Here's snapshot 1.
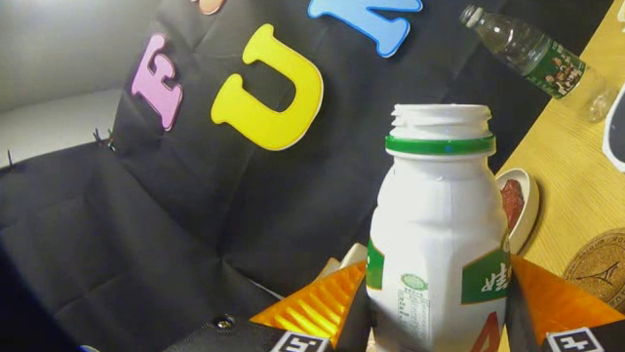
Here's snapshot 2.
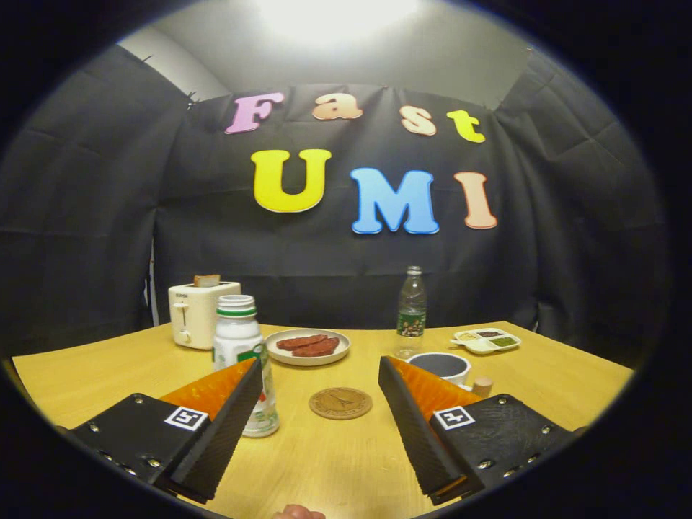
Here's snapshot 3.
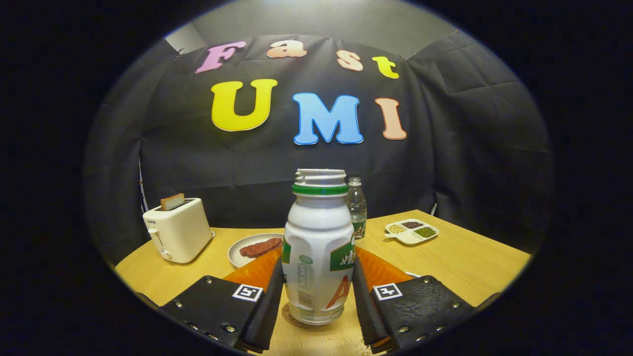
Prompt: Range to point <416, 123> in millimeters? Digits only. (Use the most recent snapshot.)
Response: 839

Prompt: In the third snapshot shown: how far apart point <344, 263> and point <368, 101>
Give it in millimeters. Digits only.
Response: 907

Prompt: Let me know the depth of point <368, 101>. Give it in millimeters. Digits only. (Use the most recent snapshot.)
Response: 754

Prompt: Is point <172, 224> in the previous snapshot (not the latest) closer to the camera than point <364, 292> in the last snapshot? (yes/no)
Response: no

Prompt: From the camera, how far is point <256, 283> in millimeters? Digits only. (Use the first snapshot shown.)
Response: 1002

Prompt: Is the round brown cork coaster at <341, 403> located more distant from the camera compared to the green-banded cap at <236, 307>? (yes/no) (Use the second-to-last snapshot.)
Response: yes

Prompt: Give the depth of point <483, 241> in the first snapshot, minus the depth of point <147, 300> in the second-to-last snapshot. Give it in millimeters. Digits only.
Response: -645

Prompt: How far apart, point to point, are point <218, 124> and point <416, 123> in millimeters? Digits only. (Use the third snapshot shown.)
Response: 1097

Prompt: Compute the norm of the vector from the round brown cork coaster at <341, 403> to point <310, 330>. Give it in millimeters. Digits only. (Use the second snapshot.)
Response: 294

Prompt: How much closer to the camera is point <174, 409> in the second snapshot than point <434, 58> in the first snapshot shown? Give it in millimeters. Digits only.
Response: 581

